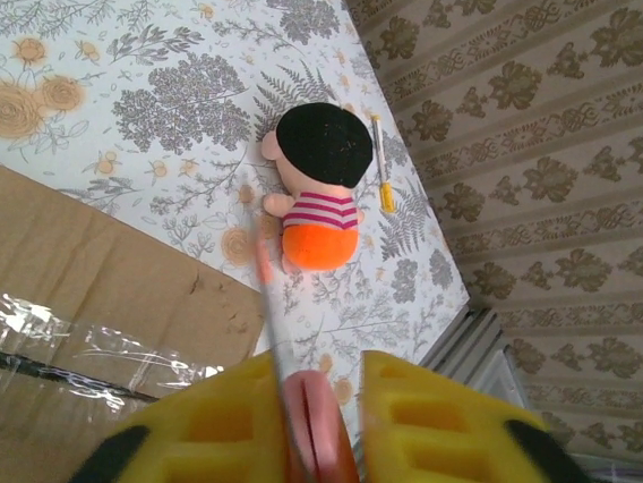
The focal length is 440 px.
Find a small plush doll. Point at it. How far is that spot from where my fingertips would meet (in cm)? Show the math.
Where the fingertips would meet: at (327, 374), depth ≈ 9.4 cm
Small plush doll: at (320, 144), depth ≈ 43.3 cm
Forward = object depth - fingertip depth = 43.3 - 9.4 = 33.9 cm
Right of the fingertips ≈ 0.0 cm
Down from the fingertips ≈ -10.1 cm
Distance = √(forward² + right² + down²) = √(33.9² + 0.0² + (-10.1)²) = 35.4 cm
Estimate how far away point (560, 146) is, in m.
0.597
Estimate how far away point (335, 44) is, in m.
0.618
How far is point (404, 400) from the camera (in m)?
0.071
